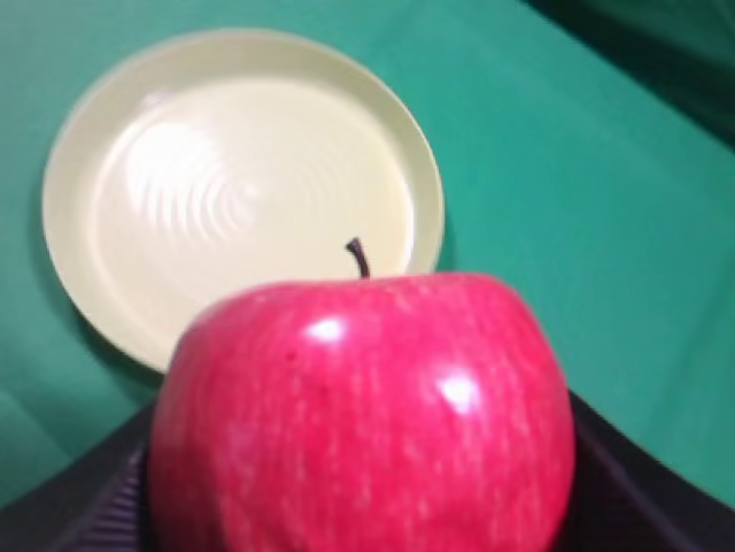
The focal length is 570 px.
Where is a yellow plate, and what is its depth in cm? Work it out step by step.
Position in the image: (230, 196)
Edge pixels: (50, 250), (409, 114)
Apparent size = √((409 − 50)² + (250 − 114)²) = 384 px
True size ≈ 18.2 cm
Depth = focal length × true size ÷ apparent size = 570 × 18.2 ÷ 384 = 27.0 cm
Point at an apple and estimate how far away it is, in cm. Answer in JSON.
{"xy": [365, 414], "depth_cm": 7.1}
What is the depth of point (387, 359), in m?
0.075
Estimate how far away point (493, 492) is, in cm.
7.2
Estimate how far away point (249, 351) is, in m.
0.076
